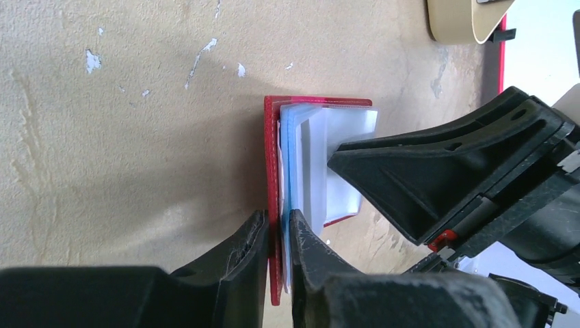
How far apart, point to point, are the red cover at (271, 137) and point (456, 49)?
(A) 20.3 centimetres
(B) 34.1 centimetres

B

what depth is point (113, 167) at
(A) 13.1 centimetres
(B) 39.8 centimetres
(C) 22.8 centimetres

A

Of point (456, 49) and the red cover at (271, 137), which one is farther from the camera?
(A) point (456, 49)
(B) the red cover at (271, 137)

A

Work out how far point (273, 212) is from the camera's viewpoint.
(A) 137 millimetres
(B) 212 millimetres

A

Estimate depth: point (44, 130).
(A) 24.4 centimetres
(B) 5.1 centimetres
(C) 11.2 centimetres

C

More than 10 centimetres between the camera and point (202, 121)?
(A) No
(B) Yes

B

